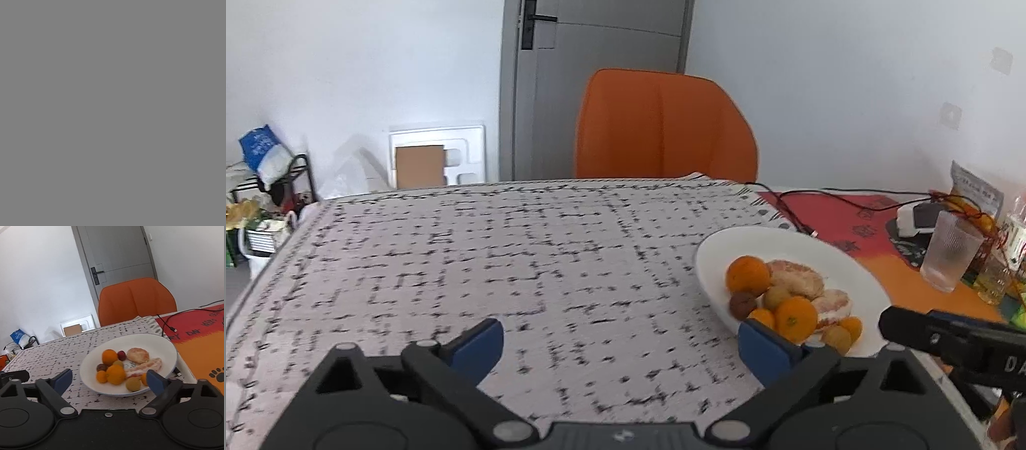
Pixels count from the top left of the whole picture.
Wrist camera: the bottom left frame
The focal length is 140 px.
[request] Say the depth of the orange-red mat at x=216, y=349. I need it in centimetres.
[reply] 27.1 cm
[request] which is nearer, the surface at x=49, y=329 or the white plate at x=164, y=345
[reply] the white plate at x=164, y=345
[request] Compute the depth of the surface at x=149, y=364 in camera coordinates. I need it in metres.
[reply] 0.257 m
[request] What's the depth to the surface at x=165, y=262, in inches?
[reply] 48.6 in
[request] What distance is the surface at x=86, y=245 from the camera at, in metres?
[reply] 1.422 m
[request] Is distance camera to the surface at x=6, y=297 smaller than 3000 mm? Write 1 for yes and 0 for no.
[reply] 1
